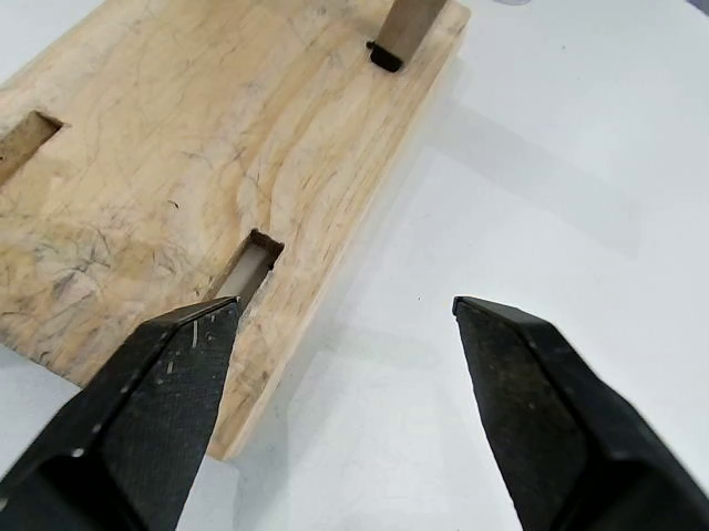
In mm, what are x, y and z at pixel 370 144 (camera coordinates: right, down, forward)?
(9, -63, 150)

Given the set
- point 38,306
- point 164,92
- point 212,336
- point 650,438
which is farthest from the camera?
point 164,92

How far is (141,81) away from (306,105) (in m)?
0.07

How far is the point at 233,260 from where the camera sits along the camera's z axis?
0.406 ft

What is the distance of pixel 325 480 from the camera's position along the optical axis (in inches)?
4.78

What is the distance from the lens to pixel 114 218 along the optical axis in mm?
119

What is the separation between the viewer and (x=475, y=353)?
0.290 feet

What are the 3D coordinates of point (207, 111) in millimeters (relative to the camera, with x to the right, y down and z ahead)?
(-59, -73, 140)

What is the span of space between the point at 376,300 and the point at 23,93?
0.526ft

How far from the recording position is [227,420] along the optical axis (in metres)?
0.11

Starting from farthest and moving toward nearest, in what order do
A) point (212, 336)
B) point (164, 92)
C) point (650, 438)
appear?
point (164, 92) > point (212, 336) > point (650, 438)

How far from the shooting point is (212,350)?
8.3cm

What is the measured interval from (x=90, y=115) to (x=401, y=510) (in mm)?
190

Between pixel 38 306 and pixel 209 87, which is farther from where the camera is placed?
pixel 209 87

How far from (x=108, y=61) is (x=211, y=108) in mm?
46

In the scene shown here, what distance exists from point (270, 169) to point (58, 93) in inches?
3.42

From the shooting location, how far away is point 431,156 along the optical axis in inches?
6.92

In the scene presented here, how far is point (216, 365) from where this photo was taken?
0.282 feet

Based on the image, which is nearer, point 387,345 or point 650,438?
point 650,438

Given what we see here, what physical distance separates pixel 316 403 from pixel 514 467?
0.248 feet

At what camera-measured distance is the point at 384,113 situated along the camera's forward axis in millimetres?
156

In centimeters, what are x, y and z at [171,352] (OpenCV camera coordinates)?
(-3.5, 1.3, 6.6)
